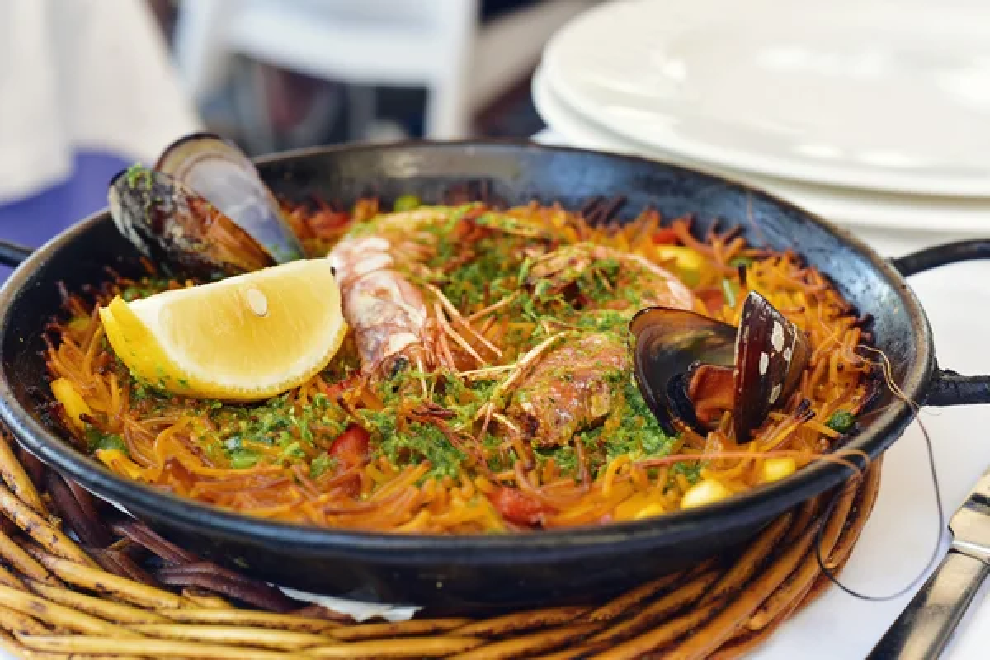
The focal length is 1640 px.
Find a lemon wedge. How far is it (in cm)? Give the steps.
Location: (231, 332)
Endpoints: (116, 348), (340, 319)
Size in the image = √((340 − 116)² + (348 − 319)²) = 226 px
True size ≈ 6.4 cm
Depth = focal length × true size ÷ size in the image = 1640 × 6.4 ÷ 226 = 46.4 cm
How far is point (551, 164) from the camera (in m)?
0.588
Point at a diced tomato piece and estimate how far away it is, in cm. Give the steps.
Location: (518, 507)
Endpoints: (489, 495), (545, 515)
Size in the image = √((545 − 489)² + (515 − 495)²) = 59 px
True size ≈ 1.5 cm
Depth = focal length × true size ÷ size in the image = 1640 × 1.5 ÷ 59 = 41.7 cm
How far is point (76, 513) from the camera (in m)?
0.435
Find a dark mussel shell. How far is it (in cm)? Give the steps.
Location: (716, 365)
Endpoints: (634, 368), (807, 362)
Size in the image = √((807 − 634)² + (368 − 362)²) = 173 px
True size ≈ 4.6 cm
Depth = focal length × true size ÷ size in the image = 1640 × 4.6 ÷ 173 = 43.6 cm
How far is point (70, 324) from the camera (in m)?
0.496
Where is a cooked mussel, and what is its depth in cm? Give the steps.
Location: (202, 212)
Endpoints: (111, 182), (299, 243)
Size in the image = √((299 − 111)² + (243 − 182)²) = 198 px
True size ≈ 6.2 cm
Depth = focal length × true size ÷ size in the image = 1640 × 6.2 ÷ 198 = 51.4 cm
